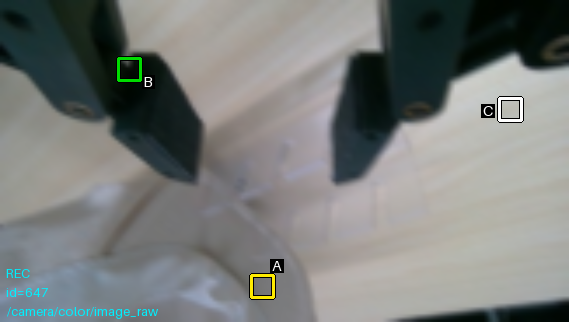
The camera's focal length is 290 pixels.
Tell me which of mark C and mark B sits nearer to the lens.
Mark B
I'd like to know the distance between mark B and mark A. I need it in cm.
20.3 cm
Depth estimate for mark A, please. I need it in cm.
23.7 cm
